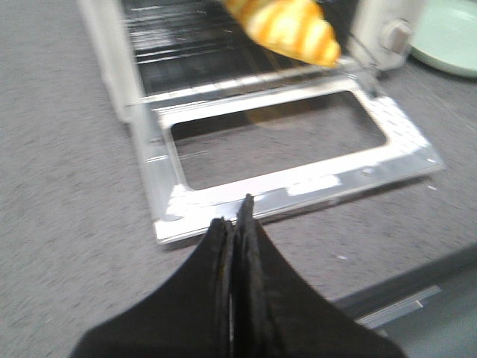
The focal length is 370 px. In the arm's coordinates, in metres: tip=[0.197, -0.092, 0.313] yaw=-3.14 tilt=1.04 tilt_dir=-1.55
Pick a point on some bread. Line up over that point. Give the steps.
Bread: at (291, 27)
Where the gripper would land: (237, 268)
Gap right in the image ≈ 0.049 m
Gap up in the image ≈ 0.284 m
Image right, in the arm's axes = (cos(yaw), sin(yaw)) = (cos(-3.14), sin(-3.14)) = (-1.000, -0.002)
Image up, in the arm's axes = (-sin(yaw), cos(yaw)) = (0.002, -1.000)
Move = gap right * image right + gap up * image up = 0.049 * (-1.000, -0.002) + 0.284 * (0.002, -1.000) = (-0.048, -0.284) m
Goal = tip + move = (0.197, -0.092) + (-0.048, -0.284) = (0.149, -0.376) m
Distance to move = sqrt((-0.048)^2 + (-0.284)^2) = 0.288 m
Already lined up (within 0.02 m)? 0.288 >= 0.02, so no
